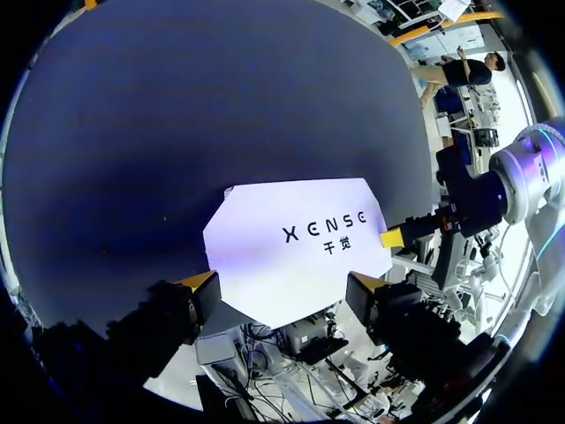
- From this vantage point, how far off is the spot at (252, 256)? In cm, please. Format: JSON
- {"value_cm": 16.6}
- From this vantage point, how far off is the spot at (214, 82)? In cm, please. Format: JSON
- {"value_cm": 19.1}
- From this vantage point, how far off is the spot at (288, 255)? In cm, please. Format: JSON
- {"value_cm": 17.6}
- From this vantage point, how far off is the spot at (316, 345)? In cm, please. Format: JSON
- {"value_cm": 85.6}
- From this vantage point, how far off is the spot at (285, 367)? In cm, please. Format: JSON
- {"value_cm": 98.3}
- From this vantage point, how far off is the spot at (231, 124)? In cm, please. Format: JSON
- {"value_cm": 20.8}
